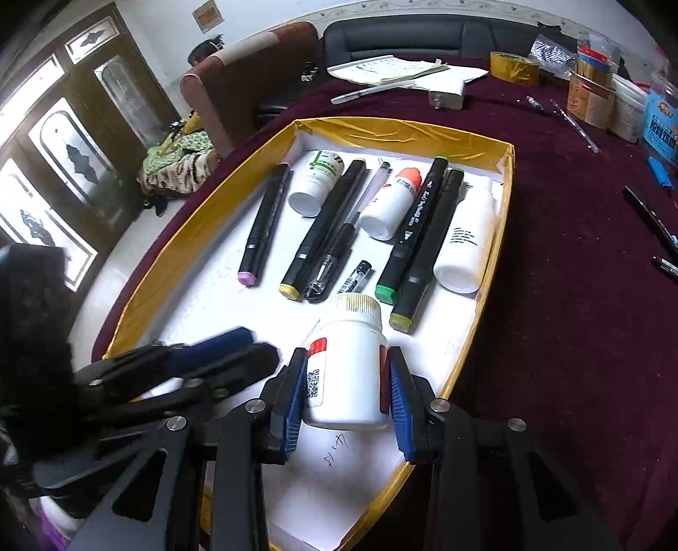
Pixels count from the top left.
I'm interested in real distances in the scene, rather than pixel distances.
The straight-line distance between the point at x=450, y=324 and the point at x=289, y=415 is 4.2 in.
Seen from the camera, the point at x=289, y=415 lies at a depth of 2.9 in.
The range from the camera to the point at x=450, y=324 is 5.6 in.
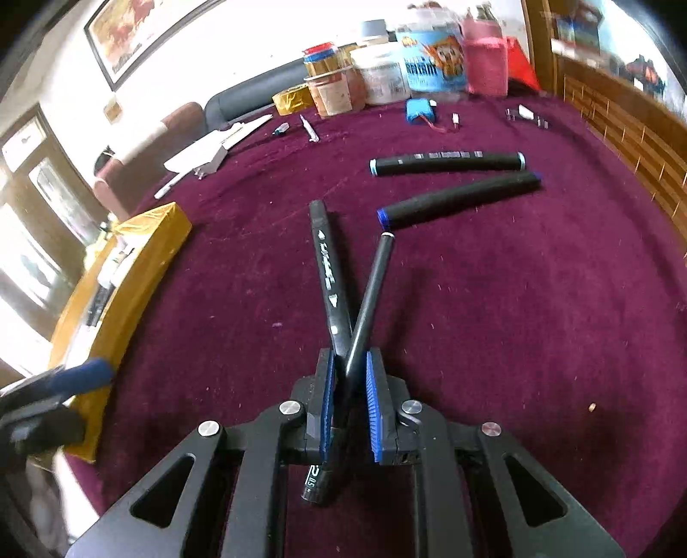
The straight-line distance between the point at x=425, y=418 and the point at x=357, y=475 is 2.2 in.
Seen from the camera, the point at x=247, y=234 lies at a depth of 9.1 in.
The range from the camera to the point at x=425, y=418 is 2.8 in.
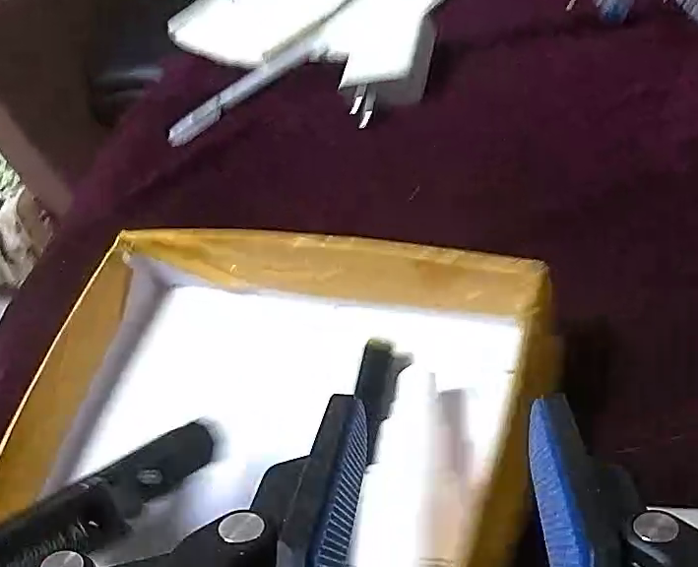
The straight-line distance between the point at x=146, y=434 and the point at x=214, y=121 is 9.6 in.
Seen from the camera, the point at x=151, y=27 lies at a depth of 53.2 in.
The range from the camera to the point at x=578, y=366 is 8.2 in.
